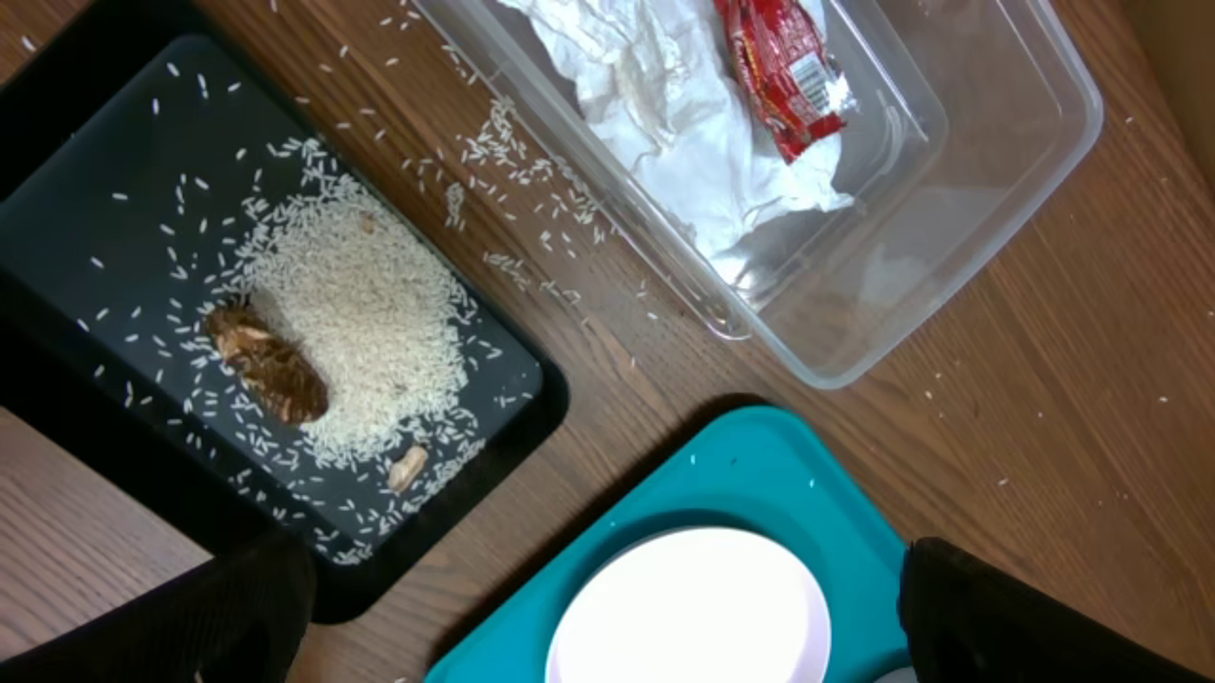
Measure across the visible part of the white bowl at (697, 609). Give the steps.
Physical span ≈ 16.5 cm
Edge pixels: (572, 605), (824, 605)
Span in pixels = 824 - 572 = 252 px
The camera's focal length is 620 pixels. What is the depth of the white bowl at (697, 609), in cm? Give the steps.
Depth = focal length * physical span / span in pixels = 620 * 16.5 / 252 = 40.6 cm
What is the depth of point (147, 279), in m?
0.300
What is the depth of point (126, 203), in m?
0.292
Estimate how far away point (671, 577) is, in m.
0.386
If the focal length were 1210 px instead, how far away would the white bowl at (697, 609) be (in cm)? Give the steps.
Depth = focal length * physical span / span in pixels = 1210 * 16.5 / 252 = 79.2 cm
